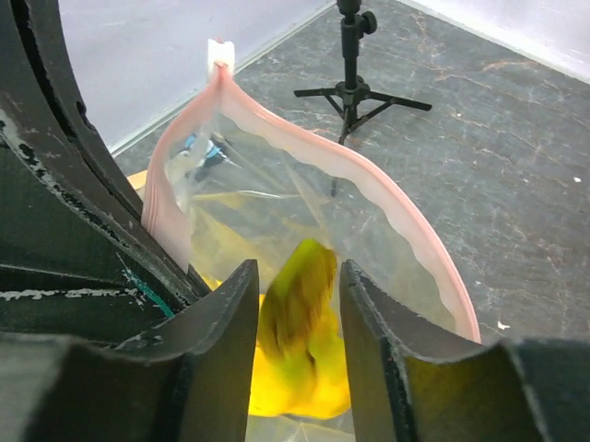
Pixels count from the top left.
The spot at (x=455, y=203) and the spot at (x=29, y=345): distance in centimeters? Answer: ~46.1cm.
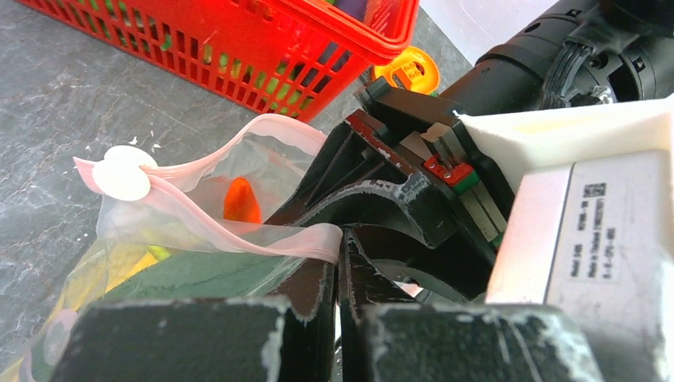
The spot at (x=478, y=35) and the spot at (x=615, y=28): distance in centimeters? Answer: ~68.3cm.
